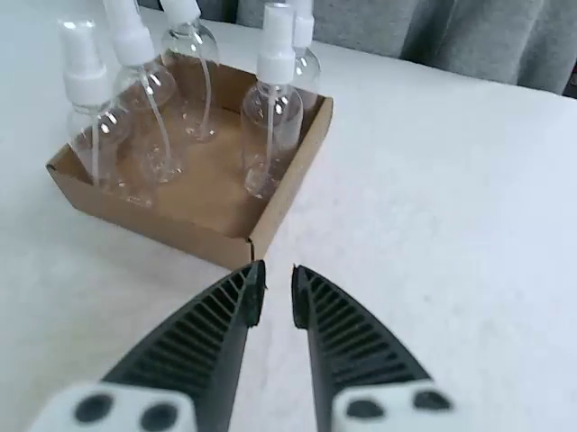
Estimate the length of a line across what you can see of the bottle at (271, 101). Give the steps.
Physical size ≈ 3.9 cm
Edges: (242, 101), (301, 101)
Size in the image = 301 - 242 = 59 px
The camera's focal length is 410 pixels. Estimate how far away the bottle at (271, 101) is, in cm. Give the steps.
Depth = focal length · physical size / size in the image = 410 · 3.9 / 59 = 27.1 cm
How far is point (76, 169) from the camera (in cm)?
28.8
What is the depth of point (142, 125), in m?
0.266
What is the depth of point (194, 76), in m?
0.306
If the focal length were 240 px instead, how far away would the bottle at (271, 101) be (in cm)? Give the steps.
Depth = focal length · physical size / size in the image = 240 · 3.9 / 59 = 15.9 cm
